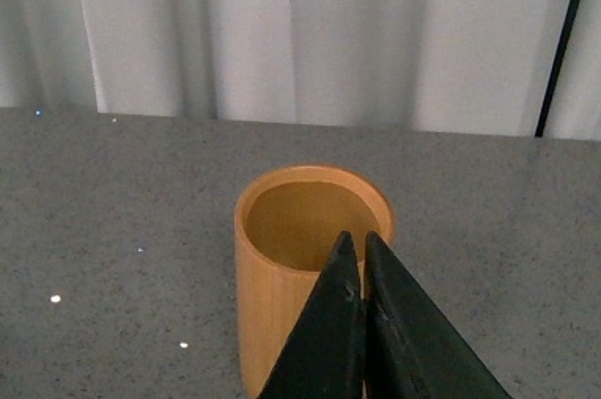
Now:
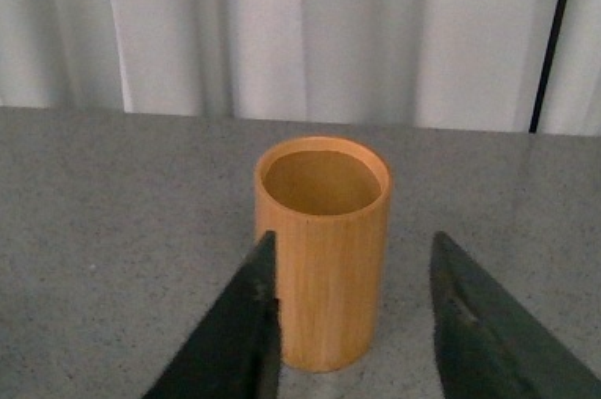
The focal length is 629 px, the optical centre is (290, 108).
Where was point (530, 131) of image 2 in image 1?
[537, 134]
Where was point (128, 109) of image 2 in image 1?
[101, 109]
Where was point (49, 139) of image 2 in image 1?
[14, 144]
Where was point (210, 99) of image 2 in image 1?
[191, 99]
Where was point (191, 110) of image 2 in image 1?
[170, 111]
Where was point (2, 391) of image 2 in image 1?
out of view
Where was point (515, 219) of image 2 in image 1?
[523, 239]
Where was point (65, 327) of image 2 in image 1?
[23, 374]
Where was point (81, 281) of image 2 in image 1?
[43, 317]
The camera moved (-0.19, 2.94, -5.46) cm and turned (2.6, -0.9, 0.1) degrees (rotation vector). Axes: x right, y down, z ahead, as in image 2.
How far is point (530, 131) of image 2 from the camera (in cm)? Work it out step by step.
Match in image 1: (537, 134)
Lens distortion: small
Without the rotation = (537, 134) rotated by (-2.6, 0.9, -0.1) degrees = (549, 162)
Disparity in y = 162 - 131 = 31 px
Pixels from centre = 162 - 108 = 54 px
Depth = (focal length * move down - pixels from centre * move ahead) / disparity = (629 * 2.94 - 54 * (-5.46)) / 31 = (1849.26 - (-294.84)) / 31 = 2144.1 / 31 = 69.2 cm
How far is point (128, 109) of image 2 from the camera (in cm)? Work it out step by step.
Match in image 1: (101, 109)
Lens distortion: small
Without the rotation = (101, 109) rotated by (-2.6, 0.9, -0.1) degrees = (112, 138)
Disparity in y = 138 - 109 = 29 px
Pixels from centre = 138 - 108 = 30 px
Depth = (focal length * move down - pixels from centre * move ahead) / disparity = (629 * 2.94 - 30 * (-5.46)) / 29 = (1849.26 - (-163.8)) / 29 = 2013.06 / 29 = 69.4 cm
